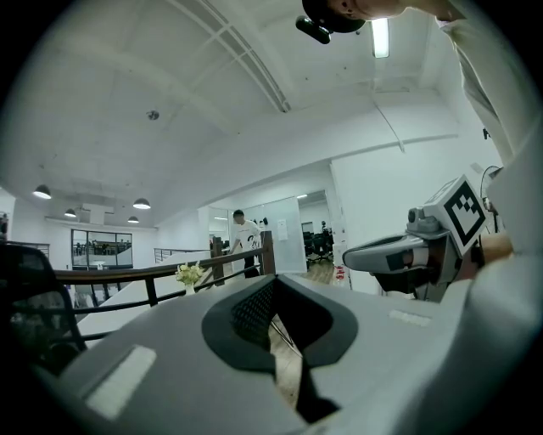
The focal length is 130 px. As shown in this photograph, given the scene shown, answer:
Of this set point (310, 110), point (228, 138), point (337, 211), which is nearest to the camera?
point (310, 110)

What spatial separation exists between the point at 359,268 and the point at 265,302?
12.3cm

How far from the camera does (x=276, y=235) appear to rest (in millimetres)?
4066

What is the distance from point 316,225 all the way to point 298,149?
3.116m

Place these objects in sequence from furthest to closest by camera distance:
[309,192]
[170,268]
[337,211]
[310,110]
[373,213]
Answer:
[309,192], [337,211], [310,110], [373,213], [170,268]

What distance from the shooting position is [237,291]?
0.077 metres

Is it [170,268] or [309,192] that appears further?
[309,192]

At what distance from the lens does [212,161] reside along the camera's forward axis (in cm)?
282.8

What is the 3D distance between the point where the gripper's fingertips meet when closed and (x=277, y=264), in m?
4.099

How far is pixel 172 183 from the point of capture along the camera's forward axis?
370.3 centimetres

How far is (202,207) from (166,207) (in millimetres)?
1788

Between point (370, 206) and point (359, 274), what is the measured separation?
89.7cm

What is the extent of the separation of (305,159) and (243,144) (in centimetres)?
143.2

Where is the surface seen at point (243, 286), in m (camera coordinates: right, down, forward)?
(-0.021, 0.052, 0.085)

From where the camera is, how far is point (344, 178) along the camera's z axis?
1.522 m

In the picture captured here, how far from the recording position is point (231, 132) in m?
2.453

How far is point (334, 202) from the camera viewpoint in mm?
3320

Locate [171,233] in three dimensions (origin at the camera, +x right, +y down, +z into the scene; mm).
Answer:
(-3911, 687, 4206)

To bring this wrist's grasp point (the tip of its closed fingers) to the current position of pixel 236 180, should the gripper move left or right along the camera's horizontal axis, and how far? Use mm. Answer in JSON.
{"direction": "left", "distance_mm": 714}

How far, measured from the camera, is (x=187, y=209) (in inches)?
129.90

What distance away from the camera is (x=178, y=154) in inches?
108.68

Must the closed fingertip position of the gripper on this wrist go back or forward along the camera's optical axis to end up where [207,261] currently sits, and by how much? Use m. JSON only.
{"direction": "forward", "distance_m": 0.956}

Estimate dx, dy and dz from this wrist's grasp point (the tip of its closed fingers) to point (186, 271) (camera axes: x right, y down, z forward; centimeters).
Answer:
(-50.9, 27.2, 51.7)

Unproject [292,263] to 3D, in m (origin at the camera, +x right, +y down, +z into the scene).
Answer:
(0.609, 1.483, 3.762)

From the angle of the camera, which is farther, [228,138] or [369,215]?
[228,138]

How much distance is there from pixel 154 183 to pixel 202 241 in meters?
2.808
